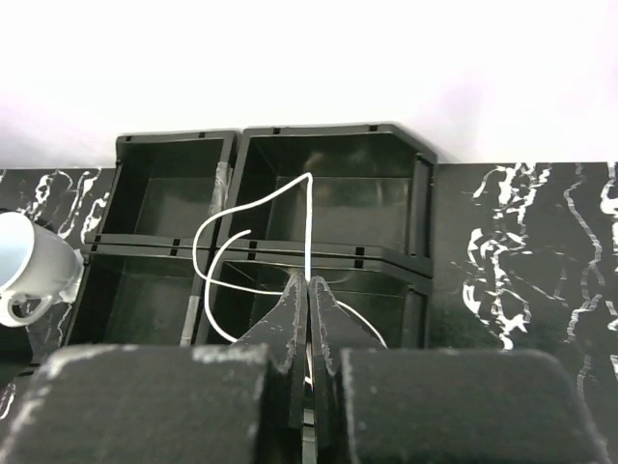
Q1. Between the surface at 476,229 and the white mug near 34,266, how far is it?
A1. approximately 423 mm

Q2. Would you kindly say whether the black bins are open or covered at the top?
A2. The black bins are open at the top.

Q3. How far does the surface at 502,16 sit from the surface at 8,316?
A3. approximately 468 mm

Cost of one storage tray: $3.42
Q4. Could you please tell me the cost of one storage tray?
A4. $3.42

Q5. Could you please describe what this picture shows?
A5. A robot gripper holds a looping white cord above black compartmented trays on a black marble-patterned surface, with a white mug on the left.

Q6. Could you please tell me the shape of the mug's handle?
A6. A curved loop

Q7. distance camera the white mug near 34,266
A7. approximately 360 mm

